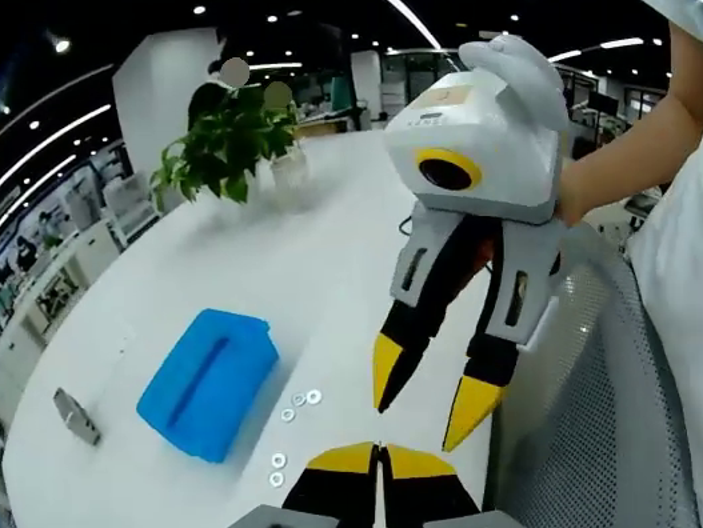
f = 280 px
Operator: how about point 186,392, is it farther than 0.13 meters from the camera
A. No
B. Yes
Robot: B
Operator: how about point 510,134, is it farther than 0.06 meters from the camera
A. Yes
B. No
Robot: A
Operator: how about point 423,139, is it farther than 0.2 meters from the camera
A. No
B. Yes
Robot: A
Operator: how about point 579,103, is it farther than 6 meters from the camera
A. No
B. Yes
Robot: A
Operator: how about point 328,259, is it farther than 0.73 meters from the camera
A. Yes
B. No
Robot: B
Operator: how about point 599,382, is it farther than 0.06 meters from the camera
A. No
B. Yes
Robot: B
